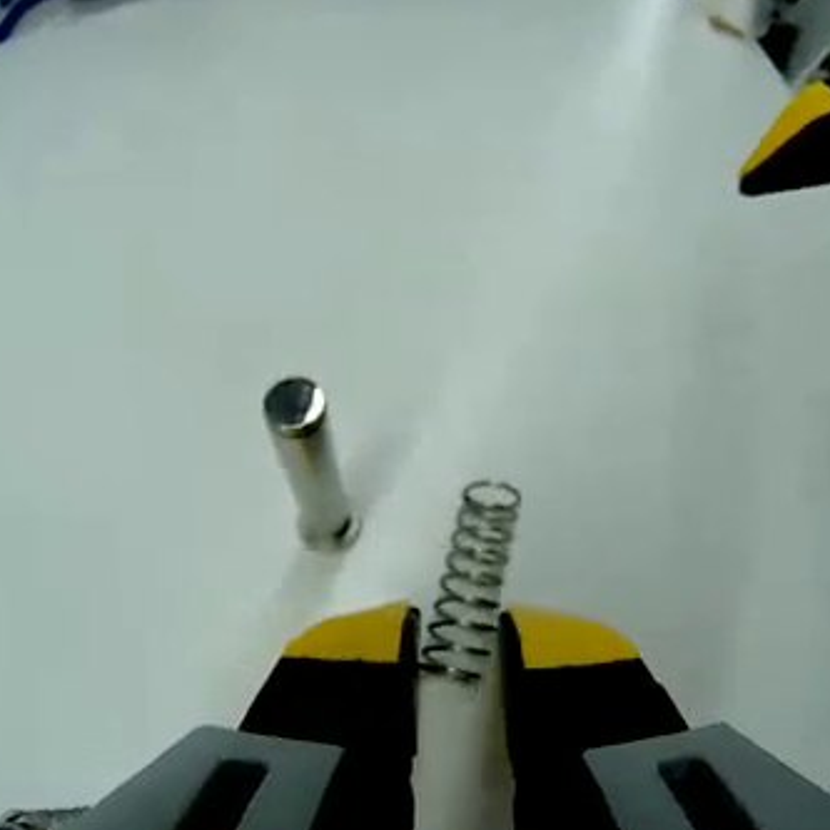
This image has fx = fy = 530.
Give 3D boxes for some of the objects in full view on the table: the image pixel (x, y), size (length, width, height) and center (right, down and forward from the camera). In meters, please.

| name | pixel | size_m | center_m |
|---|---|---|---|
| silver metal cylinder | [295, 412] | [0.012, 0.012, 0.058] | [-0.022, 0.016, 0.114] |

